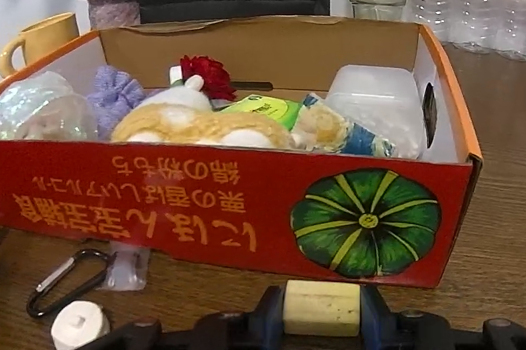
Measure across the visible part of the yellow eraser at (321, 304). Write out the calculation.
Actual size ≈ 1.8 cm
Edges: (320, 336), (323, 282)
Apparent size = √((323 − 320)² + (336 − 282)²) = 54 px
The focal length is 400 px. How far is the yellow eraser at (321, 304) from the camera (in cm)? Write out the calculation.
Distance = focal length × actual size / apparent size = 400 × 1.8 / 54 = 13.3 cm
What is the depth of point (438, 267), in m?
0.171
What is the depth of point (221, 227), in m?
0.172
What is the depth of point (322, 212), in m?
0.158
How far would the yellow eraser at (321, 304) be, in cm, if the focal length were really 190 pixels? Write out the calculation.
Distance = focal length × actual size / apparent size = 190 × 1.8 / 54 = 6.3 cm
